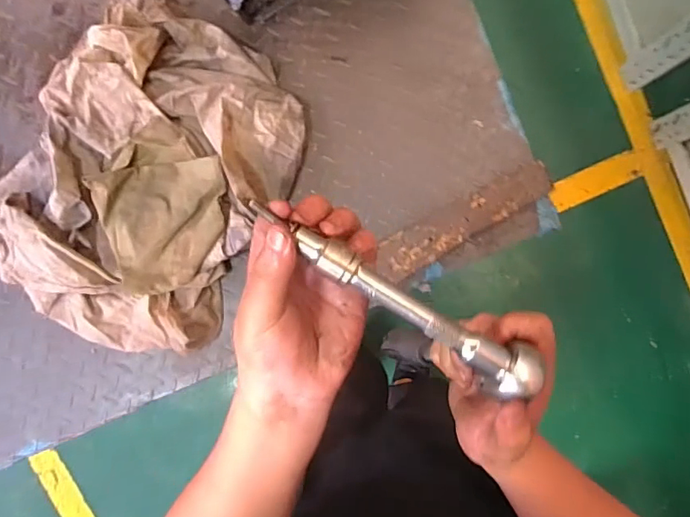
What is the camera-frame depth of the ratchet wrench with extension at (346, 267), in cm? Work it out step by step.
Edge pixels: (246, 204), (544, 365)
Physical span across the view ≈ 19.8 cm
Span in pixels = √((544 − 246)² + (365 − 204)²) = 339 px
Focal length ≈ 490 px
Distance = focal length × physical span / span in pixels = 490 × 19.8 / 339 = 28.6 cm
